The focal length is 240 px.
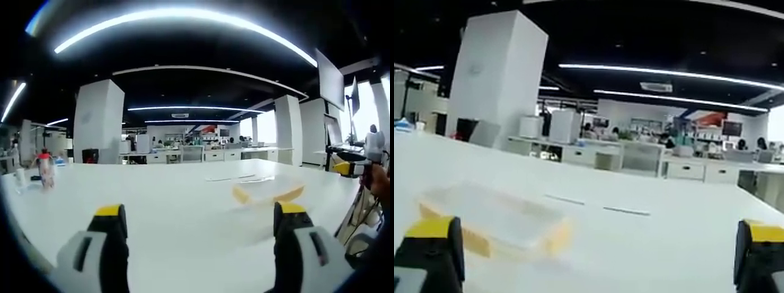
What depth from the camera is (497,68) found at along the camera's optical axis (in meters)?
2.99

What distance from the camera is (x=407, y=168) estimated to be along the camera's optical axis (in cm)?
57.3

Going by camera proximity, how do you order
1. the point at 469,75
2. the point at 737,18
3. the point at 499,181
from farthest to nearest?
1. the point at 469,75
2. the point at 737,18
3. the point at 499,181

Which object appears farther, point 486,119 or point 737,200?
point 486,119

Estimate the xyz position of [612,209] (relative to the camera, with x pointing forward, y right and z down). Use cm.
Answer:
(60.1, 6.1, 16.3)

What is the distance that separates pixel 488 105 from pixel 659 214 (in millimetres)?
2982

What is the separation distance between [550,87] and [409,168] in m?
5.24

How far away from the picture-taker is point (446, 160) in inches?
32.26

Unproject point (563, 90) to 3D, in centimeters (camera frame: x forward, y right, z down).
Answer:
(572.5, -62.9, -136.5)

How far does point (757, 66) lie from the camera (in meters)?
3.75

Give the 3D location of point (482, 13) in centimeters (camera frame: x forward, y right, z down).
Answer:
(323.7, -182.3, -215.5)

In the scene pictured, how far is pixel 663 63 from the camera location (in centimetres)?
463.3

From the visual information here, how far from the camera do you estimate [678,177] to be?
231.6cm

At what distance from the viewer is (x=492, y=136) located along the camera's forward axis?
1.92m

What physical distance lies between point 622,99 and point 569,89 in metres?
1.32

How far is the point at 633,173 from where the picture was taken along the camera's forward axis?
235.9 cm

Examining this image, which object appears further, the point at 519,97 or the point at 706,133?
the point at 706,133

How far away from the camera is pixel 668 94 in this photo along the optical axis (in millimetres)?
5382

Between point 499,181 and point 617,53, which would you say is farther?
point 617,53

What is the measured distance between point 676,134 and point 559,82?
304.5 centimetres

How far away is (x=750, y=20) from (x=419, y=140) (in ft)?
13.05

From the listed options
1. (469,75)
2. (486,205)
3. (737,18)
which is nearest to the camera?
(486,205)

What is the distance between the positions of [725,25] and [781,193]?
2.52m
